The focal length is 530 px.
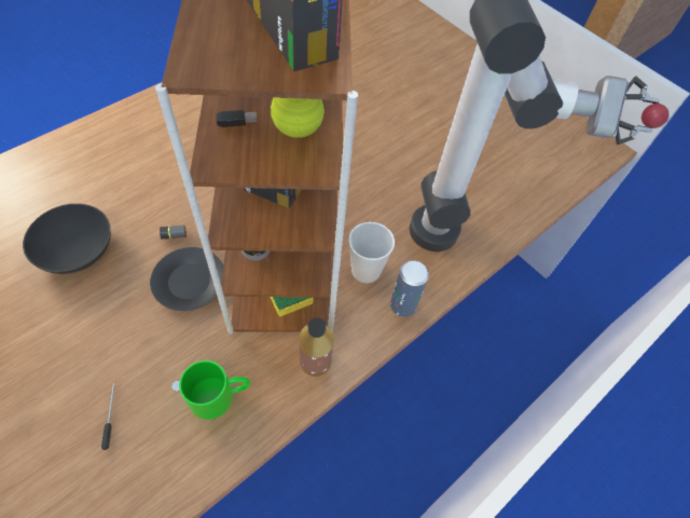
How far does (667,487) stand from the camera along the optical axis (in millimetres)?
1512

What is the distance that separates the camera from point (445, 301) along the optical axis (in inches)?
42.34

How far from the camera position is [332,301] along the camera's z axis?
90.4 centimetres

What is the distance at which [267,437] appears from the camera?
0.913m

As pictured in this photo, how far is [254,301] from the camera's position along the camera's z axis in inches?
40.93

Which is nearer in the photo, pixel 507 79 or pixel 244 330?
pixel 507 79

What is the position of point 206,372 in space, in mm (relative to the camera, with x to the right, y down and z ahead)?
(-243, 200, 933)

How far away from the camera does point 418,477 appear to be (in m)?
1.483

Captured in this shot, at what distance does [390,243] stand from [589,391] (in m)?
0.440

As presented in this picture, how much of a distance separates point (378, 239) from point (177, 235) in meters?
0.417

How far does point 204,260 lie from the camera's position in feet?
3.540

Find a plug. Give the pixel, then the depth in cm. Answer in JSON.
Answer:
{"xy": [234, 118], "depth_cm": 68.7}

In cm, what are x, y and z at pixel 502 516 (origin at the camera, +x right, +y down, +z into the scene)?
(42.9, 69.9, 144.4)

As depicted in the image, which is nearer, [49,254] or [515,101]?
[515,101]

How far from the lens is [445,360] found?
1.672m

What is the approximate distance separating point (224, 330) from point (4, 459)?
0.405 meters

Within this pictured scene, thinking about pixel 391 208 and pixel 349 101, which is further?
pixel 391 208

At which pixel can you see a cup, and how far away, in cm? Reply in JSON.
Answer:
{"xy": [372, 247], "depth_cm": 108.5}

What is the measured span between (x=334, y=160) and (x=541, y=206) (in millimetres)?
719

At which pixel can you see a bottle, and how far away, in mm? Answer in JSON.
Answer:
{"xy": [316, 348], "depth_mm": 877}

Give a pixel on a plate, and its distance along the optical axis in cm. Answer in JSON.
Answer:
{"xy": [184, 280], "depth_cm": 105.9}
